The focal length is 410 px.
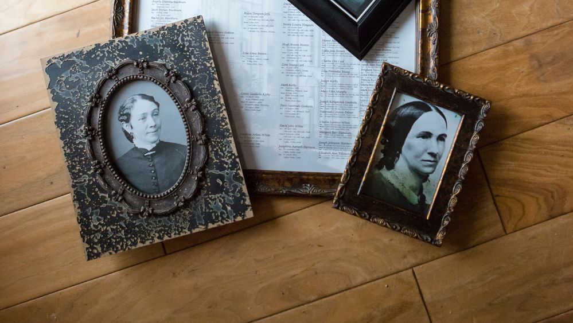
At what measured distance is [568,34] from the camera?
71 centimetres

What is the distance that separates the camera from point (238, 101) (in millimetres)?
693

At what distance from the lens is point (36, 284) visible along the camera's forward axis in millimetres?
701

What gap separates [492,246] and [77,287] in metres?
0.70

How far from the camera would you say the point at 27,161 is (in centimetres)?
71

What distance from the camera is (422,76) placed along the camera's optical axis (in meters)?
0.67

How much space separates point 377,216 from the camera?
0.66 meters

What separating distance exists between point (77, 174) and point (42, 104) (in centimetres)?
15

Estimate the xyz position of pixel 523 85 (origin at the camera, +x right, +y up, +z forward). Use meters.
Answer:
(0.40, 0.13, 0.71)

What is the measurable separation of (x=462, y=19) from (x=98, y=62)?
616 mm

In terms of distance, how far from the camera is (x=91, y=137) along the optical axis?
0.67 m

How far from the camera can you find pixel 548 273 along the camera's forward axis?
26.7 inches

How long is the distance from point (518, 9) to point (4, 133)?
0.92 m

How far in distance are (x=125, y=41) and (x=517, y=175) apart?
0.69m

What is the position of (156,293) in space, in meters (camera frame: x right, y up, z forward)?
(-0.22, -0.22, 0.69)

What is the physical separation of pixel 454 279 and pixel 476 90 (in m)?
0.32

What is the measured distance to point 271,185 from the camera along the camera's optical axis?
0.68 metres

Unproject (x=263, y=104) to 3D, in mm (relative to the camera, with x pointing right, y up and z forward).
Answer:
(-39, 95, 695)
